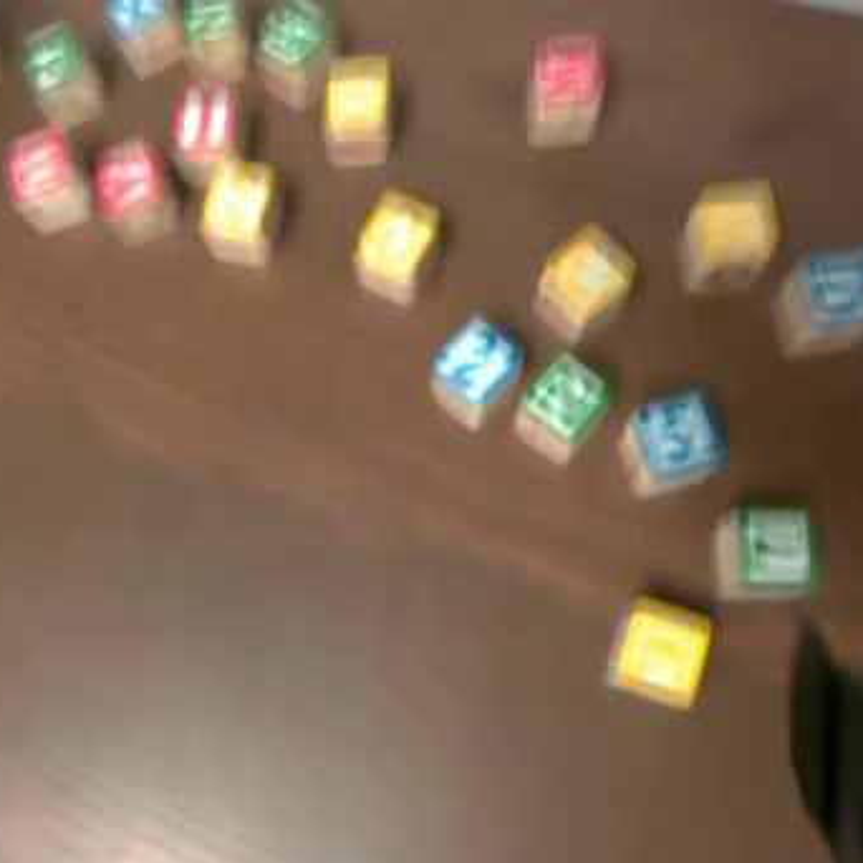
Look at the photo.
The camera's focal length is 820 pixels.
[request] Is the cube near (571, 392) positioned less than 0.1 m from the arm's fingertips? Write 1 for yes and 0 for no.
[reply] 0
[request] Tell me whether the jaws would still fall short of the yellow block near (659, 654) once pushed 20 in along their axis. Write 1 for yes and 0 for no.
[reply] 0
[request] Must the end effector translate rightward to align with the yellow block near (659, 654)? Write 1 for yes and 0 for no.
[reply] 1
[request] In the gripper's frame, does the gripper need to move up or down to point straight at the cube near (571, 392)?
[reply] down
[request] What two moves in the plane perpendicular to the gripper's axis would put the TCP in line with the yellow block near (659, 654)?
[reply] right 0.121 m / down 0.141 m
